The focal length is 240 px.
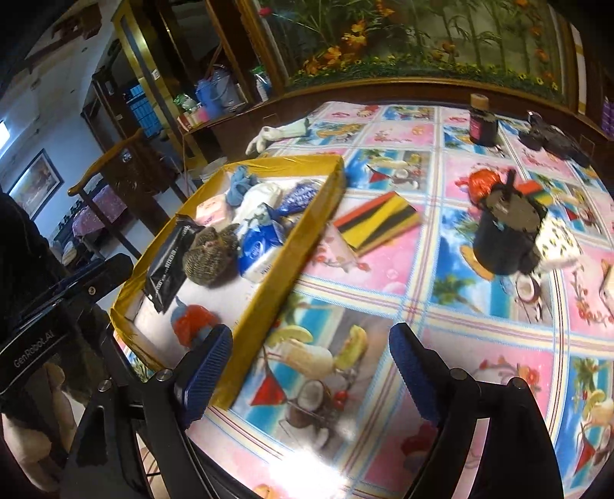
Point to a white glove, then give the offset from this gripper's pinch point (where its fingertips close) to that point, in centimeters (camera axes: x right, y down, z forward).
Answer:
(276, 134), offset (-7.9, -34.6, 37.4)

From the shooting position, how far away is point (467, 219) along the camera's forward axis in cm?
23.1

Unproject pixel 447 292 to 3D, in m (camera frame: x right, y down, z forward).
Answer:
(0.125, 0.025, 0.189)

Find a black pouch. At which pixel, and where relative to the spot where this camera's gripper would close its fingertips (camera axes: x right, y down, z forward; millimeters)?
(169, 259), offset (-190, -44, 152)

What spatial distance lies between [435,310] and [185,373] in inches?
7.48

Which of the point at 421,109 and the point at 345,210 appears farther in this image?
the point at 421,109

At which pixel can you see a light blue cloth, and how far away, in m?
[240, 184], 0.360 m

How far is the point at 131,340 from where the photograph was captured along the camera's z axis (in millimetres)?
204

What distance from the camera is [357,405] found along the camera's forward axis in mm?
155

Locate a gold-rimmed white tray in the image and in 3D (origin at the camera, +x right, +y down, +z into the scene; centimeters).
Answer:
(307, 227), at (-0.2, -4.1, 25.5)

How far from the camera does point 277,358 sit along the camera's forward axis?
198 millimetres

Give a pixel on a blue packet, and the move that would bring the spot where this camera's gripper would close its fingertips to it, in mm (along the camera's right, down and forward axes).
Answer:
(255, 244), offset (-61, -59, 129)

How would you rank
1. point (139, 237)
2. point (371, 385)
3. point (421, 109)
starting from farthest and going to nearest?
point (139, 237) → point (421, 109) → point (371, 385)

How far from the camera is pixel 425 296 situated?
0.640 ft

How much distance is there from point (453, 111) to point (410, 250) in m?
0.522

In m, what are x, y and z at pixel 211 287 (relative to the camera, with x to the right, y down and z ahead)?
(-0.120, 0.028, 0.274)

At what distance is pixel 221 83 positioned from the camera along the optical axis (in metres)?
1.249

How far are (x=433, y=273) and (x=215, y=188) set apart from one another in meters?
0.383

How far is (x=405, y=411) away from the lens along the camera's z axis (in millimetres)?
141

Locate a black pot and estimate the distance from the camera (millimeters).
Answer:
(507, 242), 154 millimeters

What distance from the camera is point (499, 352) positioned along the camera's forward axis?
139mm

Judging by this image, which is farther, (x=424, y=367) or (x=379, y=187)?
(x=379, y=187)

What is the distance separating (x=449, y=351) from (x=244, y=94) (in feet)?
6.038
